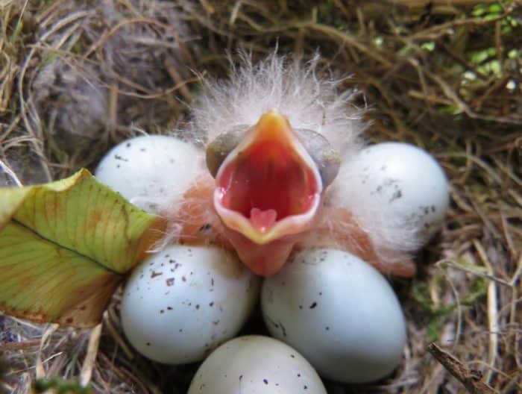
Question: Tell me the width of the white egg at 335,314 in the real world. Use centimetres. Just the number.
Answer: 1.5

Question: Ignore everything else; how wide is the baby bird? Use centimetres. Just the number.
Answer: 2.2

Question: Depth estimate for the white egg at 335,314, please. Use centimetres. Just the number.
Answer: 8.2

